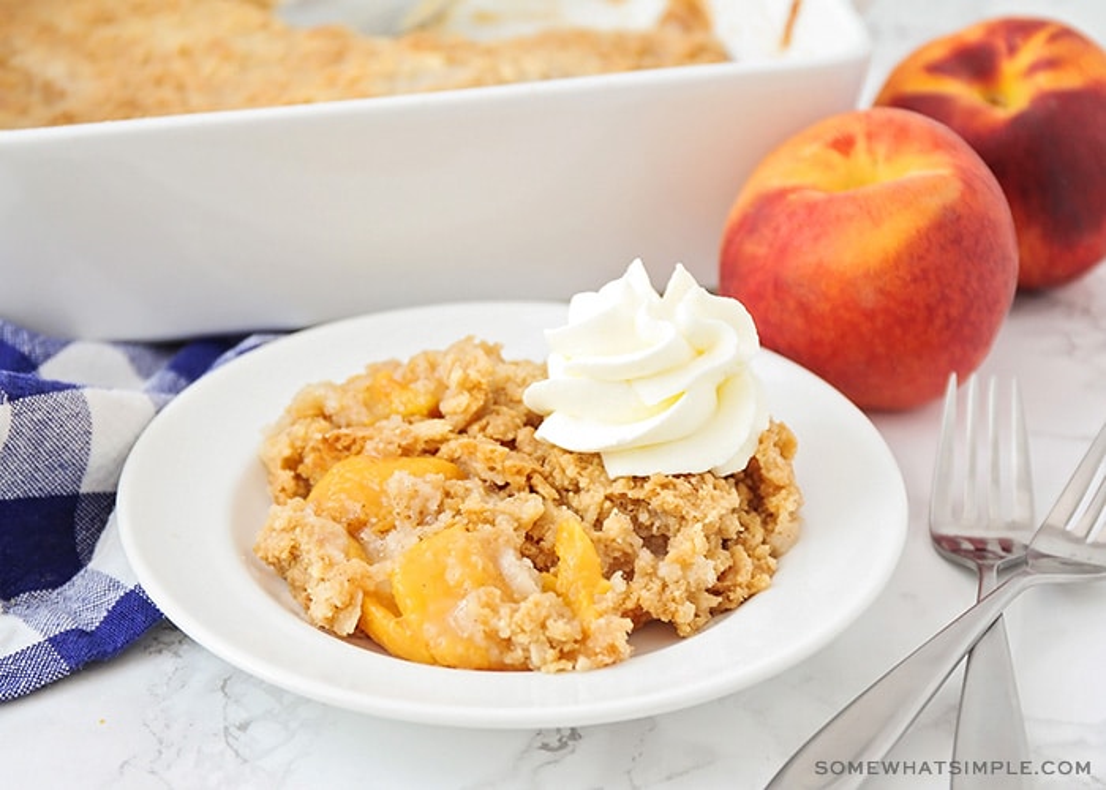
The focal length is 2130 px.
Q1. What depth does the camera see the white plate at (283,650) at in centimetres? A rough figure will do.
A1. 47 cm

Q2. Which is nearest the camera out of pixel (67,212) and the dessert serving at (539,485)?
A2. the dessert serving at (539,485)

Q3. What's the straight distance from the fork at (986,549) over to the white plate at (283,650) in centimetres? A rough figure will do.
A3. 18 cm

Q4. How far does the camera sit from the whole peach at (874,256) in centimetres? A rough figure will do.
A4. 58 cm

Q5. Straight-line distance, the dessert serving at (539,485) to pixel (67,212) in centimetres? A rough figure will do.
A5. 18 cm

